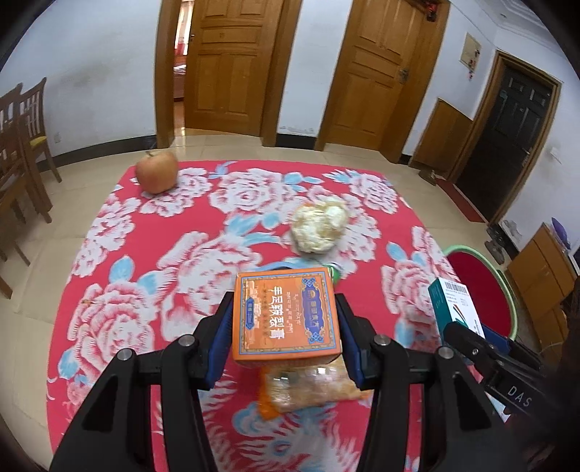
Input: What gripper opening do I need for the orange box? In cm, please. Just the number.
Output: 5
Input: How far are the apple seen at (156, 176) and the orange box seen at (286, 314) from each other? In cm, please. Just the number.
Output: 28
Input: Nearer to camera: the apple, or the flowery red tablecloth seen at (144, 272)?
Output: flowery red tablecloth
